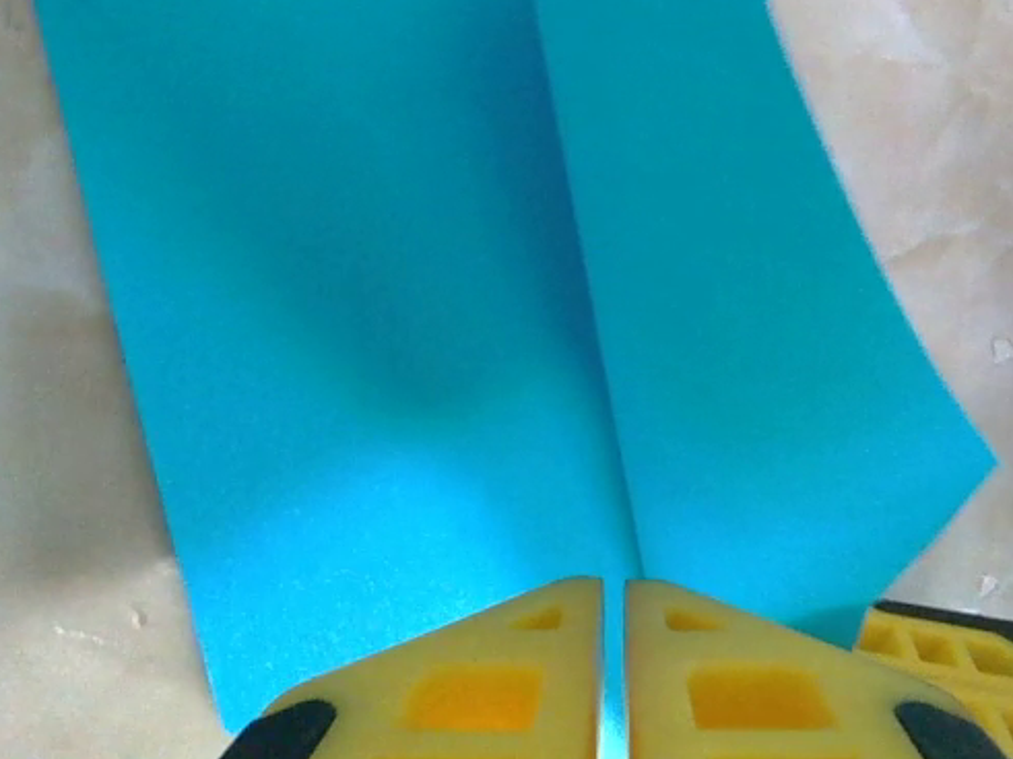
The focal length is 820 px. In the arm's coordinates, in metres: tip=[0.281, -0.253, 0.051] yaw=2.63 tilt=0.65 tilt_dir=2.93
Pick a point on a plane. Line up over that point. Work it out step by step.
Plane: pixel (374, 234)
Spot straight below the gripper: (474, 498)
Offset right in the picture ≈ -0.013 m
Offset up in the picture ≈ 0.041 m
Picture right, in the arm's axes = (cos(yaw), sin(yaw)) = (cos(2.63), sin(2.63)) = (-0.872, 0.490)
Picture up, in the arm's axes = (-sin(yaw), cos(yaw)) = (-0.490, -0.872)
Move = offset right × picture right + offset up × picture up = -0.013 × (-0.872, 0.490) + 0.041 × (-0.490, -0.872) = (-0.009, -0.042) m
Goal = tip + move = (0.281, -0.253) + (-0.009, -0.042) = (0.272, -0.295) m
Distance to move = √((-0.009)² + (-0.042)²) = 0.043 m
Lined up before the move (within 0.02 m)? 0.043 ≥ 0.02, so no
